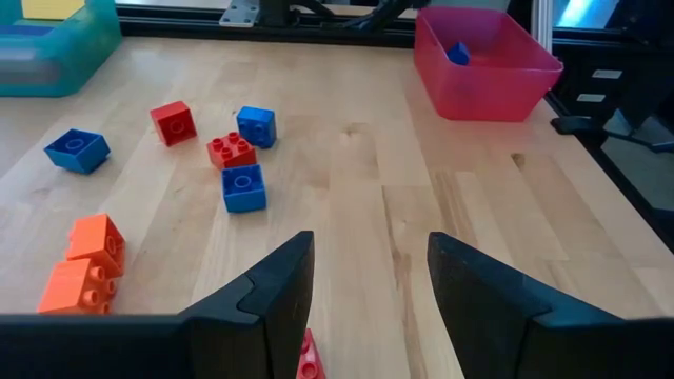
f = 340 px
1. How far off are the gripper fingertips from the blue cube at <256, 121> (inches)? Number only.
9.5
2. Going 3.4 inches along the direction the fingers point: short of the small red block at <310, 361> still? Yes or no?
No.
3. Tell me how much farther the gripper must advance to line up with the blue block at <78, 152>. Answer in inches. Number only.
7.4
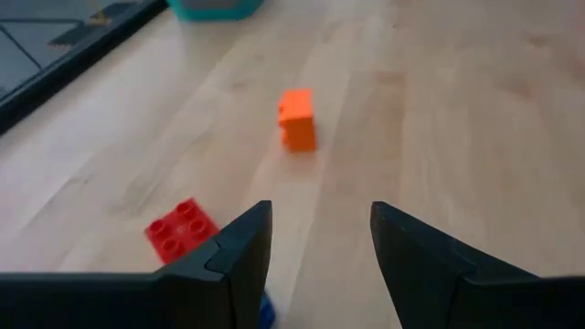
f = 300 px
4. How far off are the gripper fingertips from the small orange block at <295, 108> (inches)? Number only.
4.3
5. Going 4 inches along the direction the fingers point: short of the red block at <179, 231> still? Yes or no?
No.
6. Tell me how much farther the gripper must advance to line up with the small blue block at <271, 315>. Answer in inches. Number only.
0.3
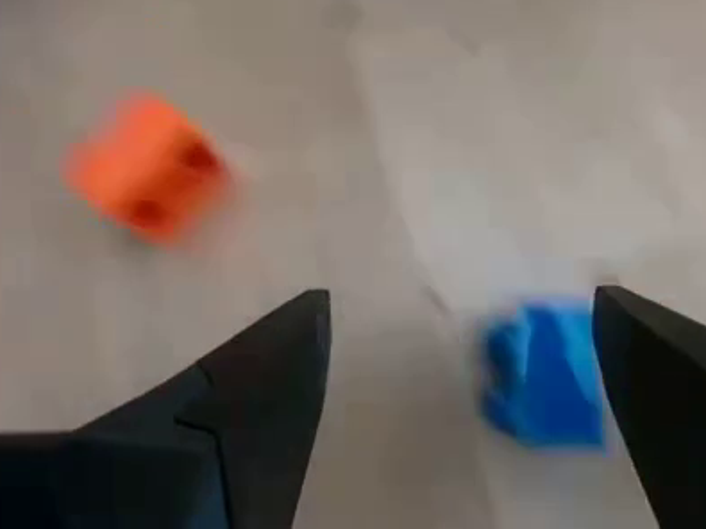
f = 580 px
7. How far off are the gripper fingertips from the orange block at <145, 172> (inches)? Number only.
3.5
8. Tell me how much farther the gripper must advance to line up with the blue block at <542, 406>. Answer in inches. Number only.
0.3
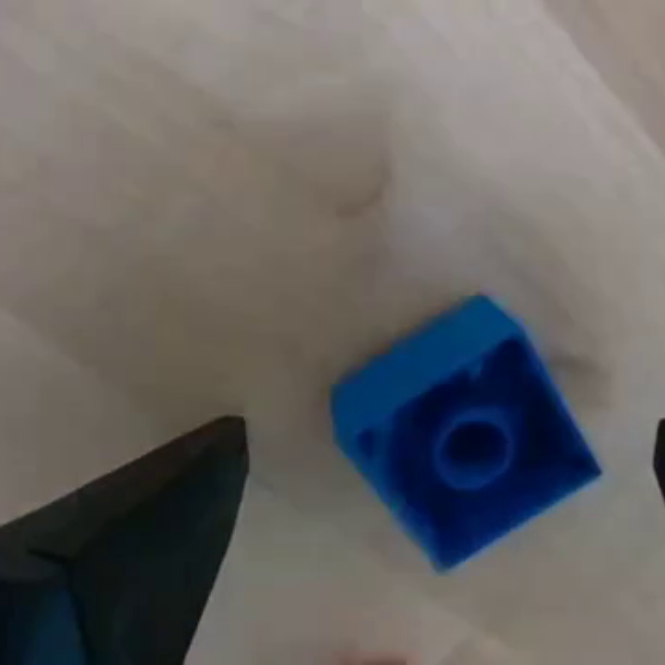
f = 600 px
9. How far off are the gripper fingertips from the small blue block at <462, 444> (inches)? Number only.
0.5
